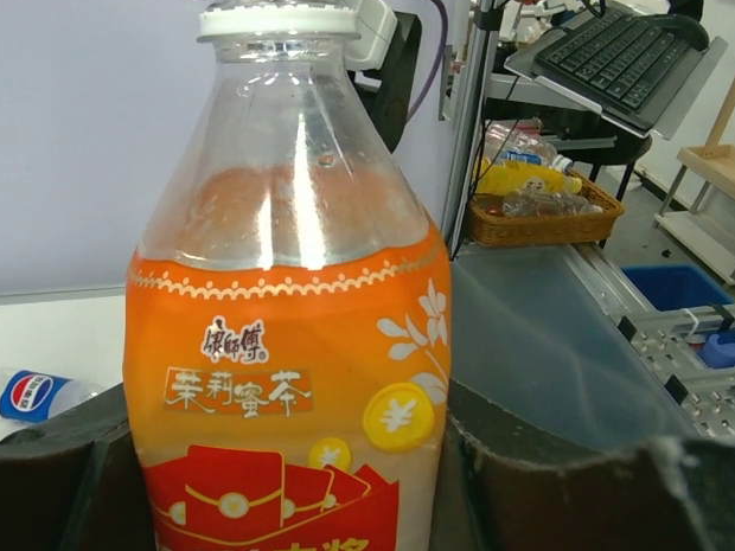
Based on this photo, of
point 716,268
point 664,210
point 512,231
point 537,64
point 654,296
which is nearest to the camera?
point 537,64

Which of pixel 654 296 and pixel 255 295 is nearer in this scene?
pixel 255 295

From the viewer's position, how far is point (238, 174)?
0.086 meters

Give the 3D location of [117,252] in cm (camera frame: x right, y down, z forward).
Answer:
(-43.5, -3.9, 85.7)

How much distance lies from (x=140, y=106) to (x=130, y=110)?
0.052 ft

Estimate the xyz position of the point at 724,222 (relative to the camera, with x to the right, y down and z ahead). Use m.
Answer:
(1.523, -0.227, 2.317)

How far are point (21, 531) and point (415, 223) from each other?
0.077 m

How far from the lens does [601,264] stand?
0.965 m

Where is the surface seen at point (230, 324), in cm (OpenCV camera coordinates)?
(-2.1, 0.7, 7.7)

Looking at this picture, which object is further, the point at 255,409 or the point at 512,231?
the point at 512,231

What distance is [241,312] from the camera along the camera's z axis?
0.252 ft

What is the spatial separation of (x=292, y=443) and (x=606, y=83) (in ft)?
2.053

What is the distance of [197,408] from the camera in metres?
0.076

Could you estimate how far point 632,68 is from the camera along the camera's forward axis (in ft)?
2.104

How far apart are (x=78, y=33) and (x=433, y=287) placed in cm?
75.1

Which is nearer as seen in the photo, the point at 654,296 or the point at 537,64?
the point at 537,64

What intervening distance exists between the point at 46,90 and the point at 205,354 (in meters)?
0.786

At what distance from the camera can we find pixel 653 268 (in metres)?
1.461

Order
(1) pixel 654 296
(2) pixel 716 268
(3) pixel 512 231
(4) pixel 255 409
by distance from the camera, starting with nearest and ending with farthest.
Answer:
(4) pixel 255 409 < (3) pixel 512 231 < (1) pixel 654 296 < (2) pixel 716 268

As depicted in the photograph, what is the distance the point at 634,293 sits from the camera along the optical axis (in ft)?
2.962

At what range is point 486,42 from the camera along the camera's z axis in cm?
72.8

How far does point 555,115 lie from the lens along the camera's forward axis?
4.622 feet

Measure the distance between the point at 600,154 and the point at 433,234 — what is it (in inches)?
58.13
